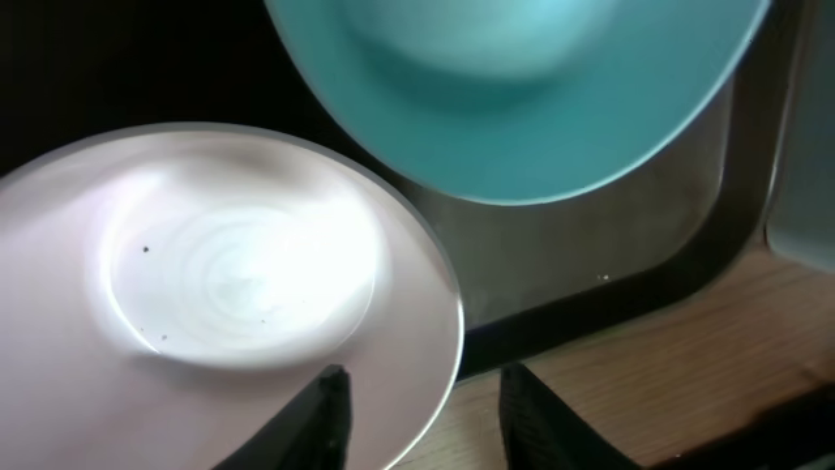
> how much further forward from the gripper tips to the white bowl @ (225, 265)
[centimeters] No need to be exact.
Around 5 centimeters to go.
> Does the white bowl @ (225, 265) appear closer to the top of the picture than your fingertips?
Yes.
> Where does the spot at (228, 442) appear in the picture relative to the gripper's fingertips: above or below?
The spot at (228, 442) appears below the gripper's fingertips in the picture.
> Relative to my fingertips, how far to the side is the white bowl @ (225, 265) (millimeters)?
65 millimeters left, more or less.
